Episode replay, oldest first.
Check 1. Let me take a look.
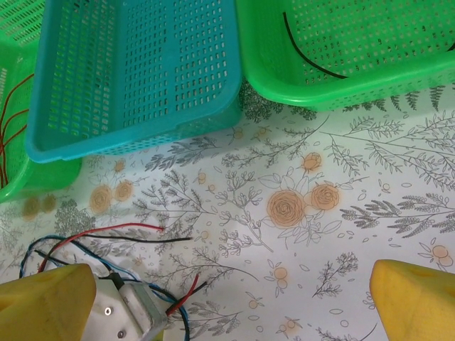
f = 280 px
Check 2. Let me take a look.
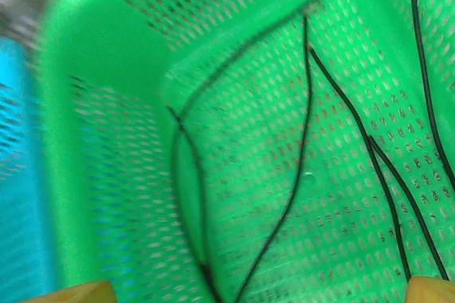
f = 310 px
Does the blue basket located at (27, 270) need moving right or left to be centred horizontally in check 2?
right

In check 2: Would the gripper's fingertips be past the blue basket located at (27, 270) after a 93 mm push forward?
no

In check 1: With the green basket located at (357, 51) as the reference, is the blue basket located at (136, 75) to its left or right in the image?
left

